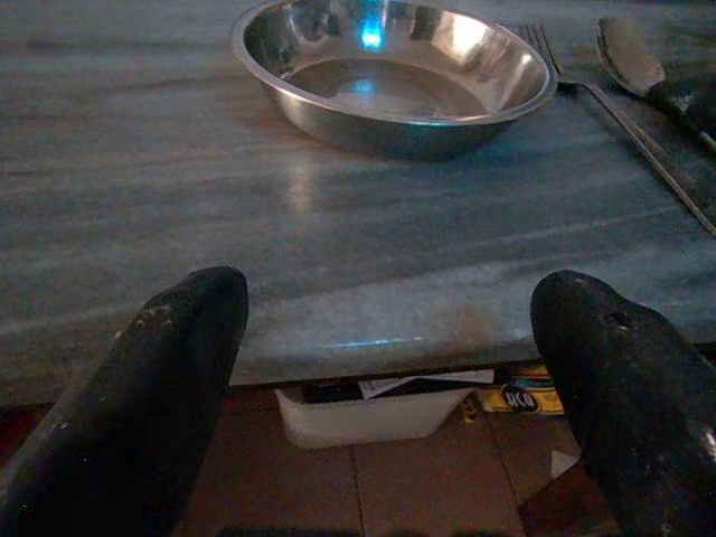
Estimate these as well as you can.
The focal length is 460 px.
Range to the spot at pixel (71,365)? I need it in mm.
~112 mm.
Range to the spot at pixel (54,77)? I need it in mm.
~197 mm.
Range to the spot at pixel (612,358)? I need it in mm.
~73 mm.
